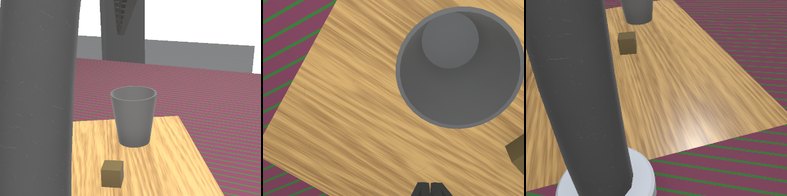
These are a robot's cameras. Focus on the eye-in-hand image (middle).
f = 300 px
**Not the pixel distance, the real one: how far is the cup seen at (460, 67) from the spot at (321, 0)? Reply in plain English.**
The actual distance between the cup seen at (460, 67) and the spot at (321, 0) is close to 14.5 centimeters.

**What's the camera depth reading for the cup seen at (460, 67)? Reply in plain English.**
Relative to the camera, the cup seen at (460, 67) sits at a depth of 28.7 centimeters.

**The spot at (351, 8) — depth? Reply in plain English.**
The z-distance from the camera to the spot at (351, 8) is 28.3 centimeters.

